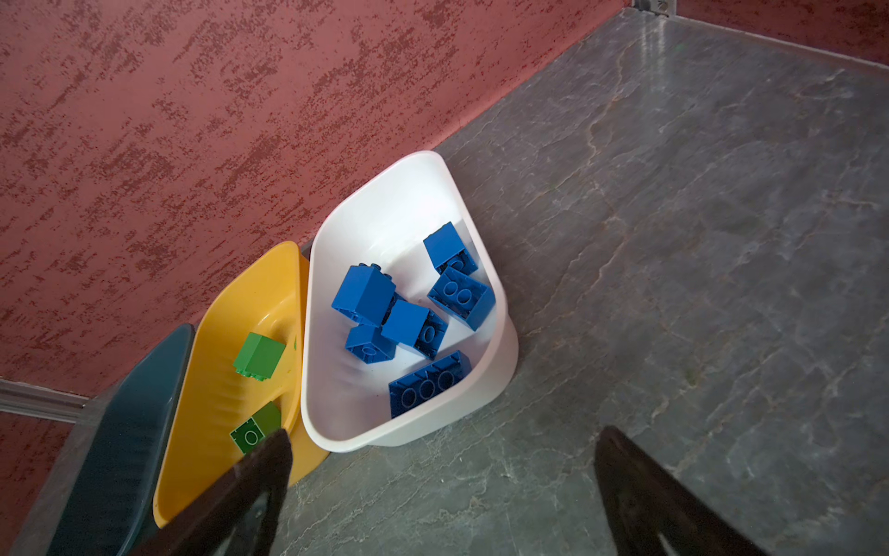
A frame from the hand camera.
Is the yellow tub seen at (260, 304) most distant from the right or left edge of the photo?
right

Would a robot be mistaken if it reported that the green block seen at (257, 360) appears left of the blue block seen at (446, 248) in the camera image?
no

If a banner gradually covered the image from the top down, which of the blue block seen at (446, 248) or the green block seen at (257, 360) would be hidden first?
the blue block

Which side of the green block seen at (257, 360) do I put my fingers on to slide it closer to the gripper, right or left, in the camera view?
left

